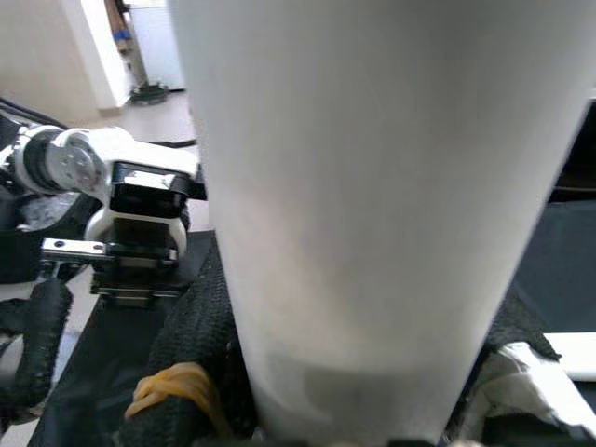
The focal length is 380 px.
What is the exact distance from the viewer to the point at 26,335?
18.6 centimetres

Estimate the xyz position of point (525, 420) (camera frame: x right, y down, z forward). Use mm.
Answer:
(37, 33, 62)

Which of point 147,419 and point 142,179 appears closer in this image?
point 147,419

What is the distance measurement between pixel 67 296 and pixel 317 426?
0.19 meters

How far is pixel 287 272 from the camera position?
53mm

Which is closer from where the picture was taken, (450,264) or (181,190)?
(450,264)

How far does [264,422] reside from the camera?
0.211 ft

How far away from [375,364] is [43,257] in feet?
0.71

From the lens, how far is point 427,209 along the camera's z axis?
0.04 meters

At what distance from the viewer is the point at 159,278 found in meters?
0.26

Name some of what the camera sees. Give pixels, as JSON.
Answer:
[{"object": "yellow band", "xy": [176, 387]}]

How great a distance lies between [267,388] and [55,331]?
0.587 ft

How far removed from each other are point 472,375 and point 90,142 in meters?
0.30

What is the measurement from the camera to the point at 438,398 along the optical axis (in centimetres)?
6.1

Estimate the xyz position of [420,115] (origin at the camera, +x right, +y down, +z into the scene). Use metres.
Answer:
(0.012, -0.010, 0.038)

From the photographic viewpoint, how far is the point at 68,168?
295 millimetres

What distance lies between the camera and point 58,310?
191 millimetres

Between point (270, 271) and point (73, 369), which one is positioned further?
point (73, 369)
